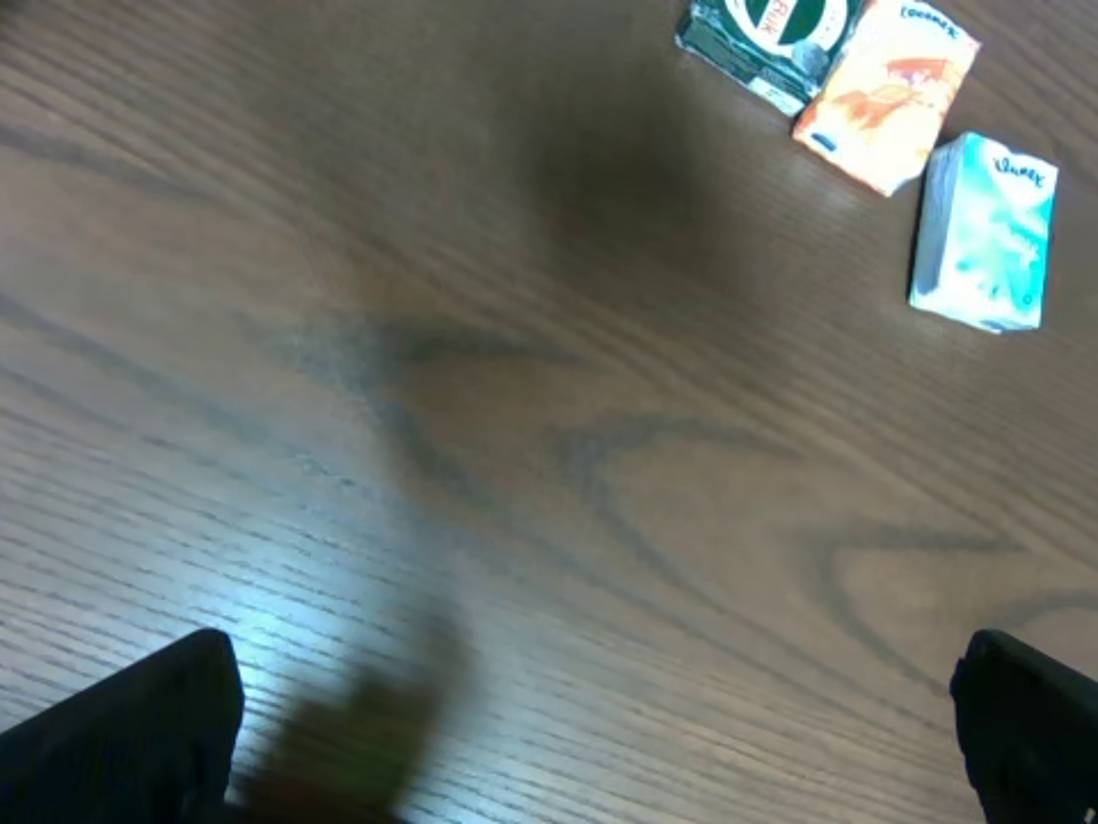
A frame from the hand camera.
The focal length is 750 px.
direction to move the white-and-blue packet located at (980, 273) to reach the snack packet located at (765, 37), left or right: left
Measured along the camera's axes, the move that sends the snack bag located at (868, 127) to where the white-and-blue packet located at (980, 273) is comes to 0.049 m right, 0.059 m down and 0.006 m forward.
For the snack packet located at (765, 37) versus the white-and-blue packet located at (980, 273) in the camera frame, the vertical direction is up.
